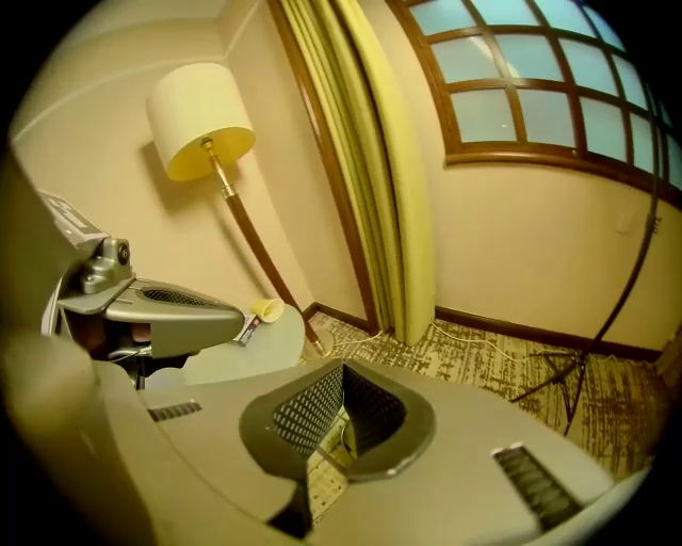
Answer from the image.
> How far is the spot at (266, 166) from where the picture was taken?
It's roughly 79.1 centimeters from the lens.
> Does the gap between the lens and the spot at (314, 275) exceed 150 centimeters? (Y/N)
N
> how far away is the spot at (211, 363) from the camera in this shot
Approximately 41.8 centimeters.
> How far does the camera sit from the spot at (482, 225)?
Its depth is about 55.3 centimeters.
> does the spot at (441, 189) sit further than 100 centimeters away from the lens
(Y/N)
N
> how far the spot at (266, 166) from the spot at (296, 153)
My estimate is 30.3 centimeters.
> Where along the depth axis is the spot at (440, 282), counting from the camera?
The depth is 83.5 centimeters.
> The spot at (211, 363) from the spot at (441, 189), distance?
112.6 centimeters or so.
